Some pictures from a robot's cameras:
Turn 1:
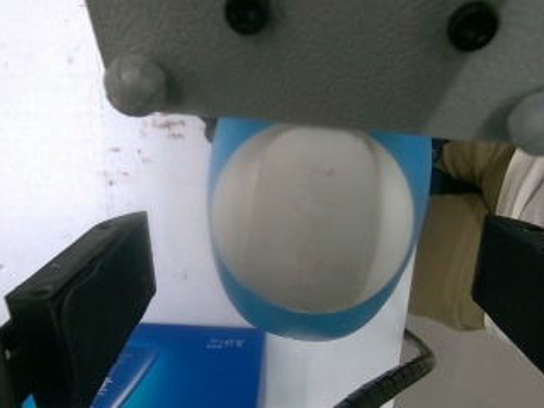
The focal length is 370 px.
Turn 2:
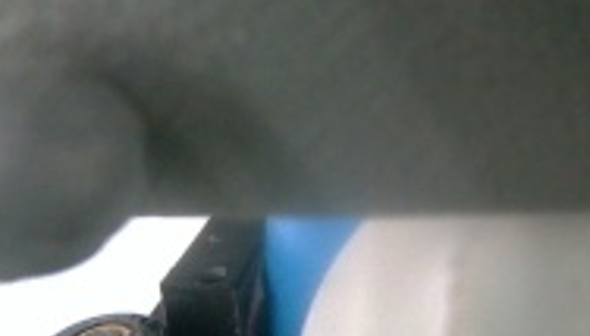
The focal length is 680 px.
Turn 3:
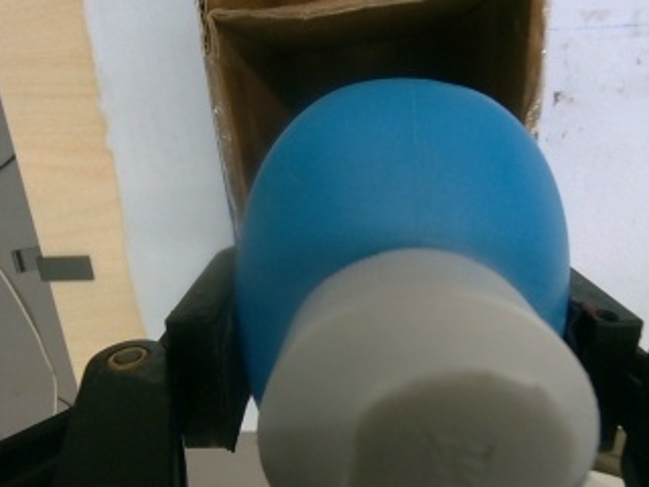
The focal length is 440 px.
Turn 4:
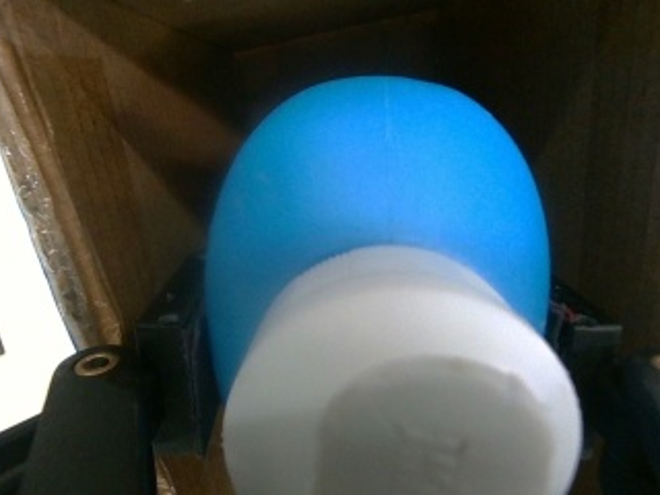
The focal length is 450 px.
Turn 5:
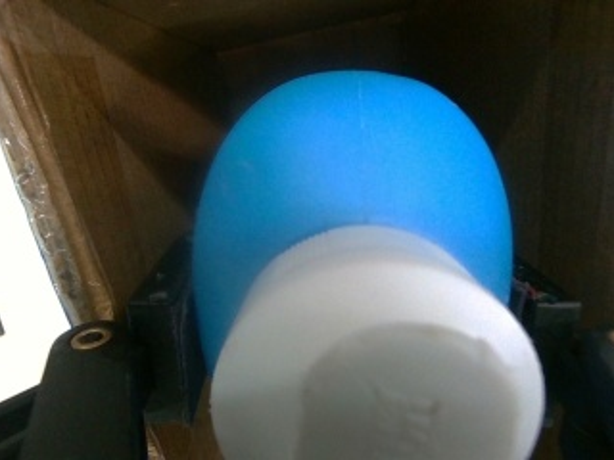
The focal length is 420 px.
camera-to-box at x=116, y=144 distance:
9 centimetres
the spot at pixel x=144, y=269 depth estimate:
8 centimetres
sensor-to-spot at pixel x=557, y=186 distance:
9 centimetres
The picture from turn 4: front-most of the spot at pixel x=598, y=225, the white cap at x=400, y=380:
The white cap at x=400, y=380
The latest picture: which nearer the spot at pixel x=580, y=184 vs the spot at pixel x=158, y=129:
The spot at pixel x=580, y=184
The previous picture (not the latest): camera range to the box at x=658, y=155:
7 centimetres
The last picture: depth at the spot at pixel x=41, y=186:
6 centimetres
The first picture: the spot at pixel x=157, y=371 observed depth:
31 centimetres
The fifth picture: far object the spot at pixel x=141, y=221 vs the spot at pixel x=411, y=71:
The spot at pixel x=411, y=71
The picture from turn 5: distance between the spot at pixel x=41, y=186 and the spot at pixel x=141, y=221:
2 centimetres
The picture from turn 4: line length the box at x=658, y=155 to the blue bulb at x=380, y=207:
4 centimetres
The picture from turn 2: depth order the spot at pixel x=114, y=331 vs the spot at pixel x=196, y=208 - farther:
The spot at pixel x=114, y=331
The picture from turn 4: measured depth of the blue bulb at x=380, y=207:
7 centimetres
